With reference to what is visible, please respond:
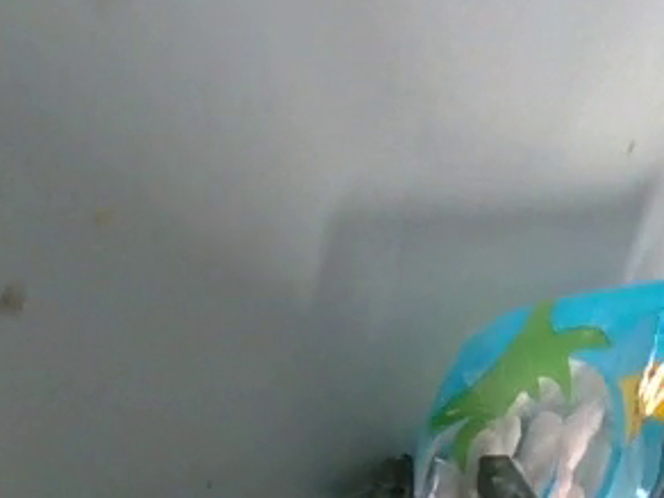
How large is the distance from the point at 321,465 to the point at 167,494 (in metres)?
0.027

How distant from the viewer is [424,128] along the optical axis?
12.4cm

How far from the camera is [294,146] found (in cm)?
10.8

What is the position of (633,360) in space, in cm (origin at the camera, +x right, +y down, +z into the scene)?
(5.7, 2.1, 17.7)

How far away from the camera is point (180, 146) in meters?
0.097

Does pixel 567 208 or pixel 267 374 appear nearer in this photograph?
pixel 267 374

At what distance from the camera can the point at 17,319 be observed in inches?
3.56

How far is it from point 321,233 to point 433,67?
2.5 cm

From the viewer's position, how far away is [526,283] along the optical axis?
158 mm

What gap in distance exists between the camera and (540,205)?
0.499 ft

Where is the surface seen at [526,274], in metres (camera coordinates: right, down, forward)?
(0.032, 0.004, 0.157)

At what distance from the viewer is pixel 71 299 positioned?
94 millimetres

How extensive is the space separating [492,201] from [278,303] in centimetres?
4.1

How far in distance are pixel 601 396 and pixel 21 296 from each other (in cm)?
11.8

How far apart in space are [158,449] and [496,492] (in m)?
0.042

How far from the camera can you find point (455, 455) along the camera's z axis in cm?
15.4

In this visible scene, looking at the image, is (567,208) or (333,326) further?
(567,208)

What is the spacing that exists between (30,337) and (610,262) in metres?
0.118

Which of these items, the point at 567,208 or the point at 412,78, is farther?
the point at 567,208

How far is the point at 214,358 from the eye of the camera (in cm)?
11.1

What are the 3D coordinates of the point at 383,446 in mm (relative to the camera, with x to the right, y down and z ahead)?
(8, 29, 143)
